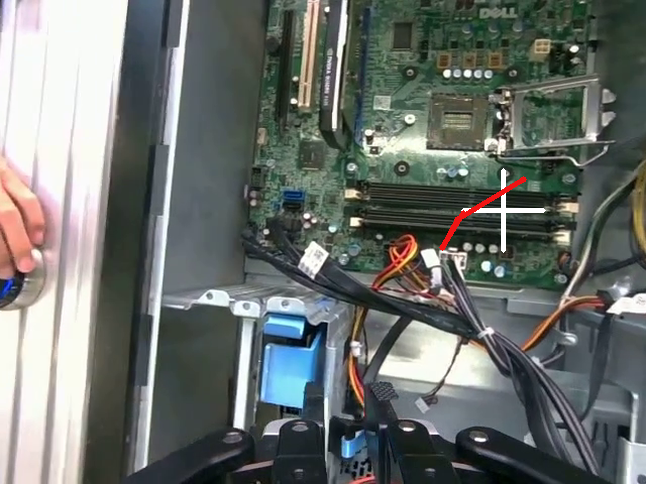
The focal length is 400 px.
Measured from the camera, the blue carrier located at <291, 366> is 6.9 inches away.
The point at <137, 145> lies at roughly 6.8 inches from the camera.
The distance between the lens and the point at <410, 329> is 12.5 inches.
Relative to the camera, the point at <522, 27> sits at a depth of 11.4 inches.
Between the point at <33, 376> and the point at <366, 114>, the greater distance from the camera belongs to the point at <33, 376>.
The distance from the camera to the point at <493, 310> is 11.9 inches.
